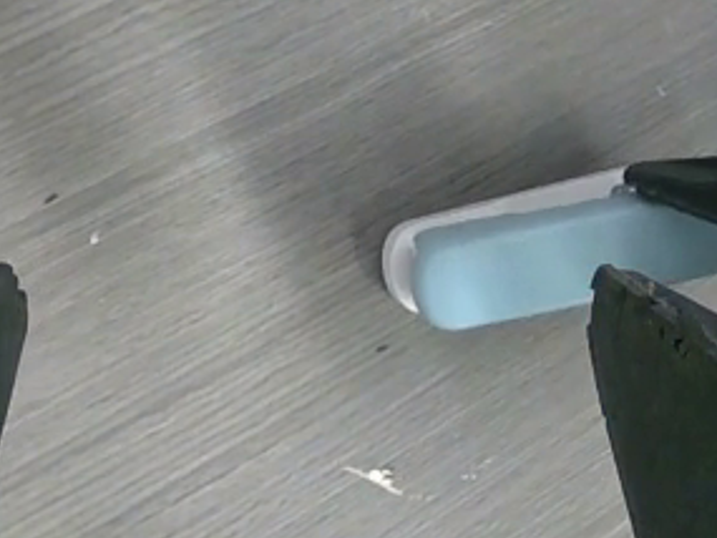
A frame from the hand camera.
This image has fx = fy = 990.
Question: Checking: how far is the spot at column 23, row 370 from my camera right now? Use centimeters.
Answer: 28.7

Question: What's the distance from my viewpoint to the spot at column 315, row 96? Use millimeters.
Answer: 304

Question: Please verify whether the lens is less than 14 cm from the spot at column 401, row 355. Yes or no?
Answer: no

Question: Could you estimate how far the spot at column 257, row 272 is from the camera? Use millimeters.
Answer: 308

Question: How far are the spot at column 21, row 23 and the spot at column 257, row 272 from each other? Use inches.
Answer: 4.0

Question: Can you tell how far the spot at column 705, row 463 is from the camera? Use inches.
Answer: 4.3

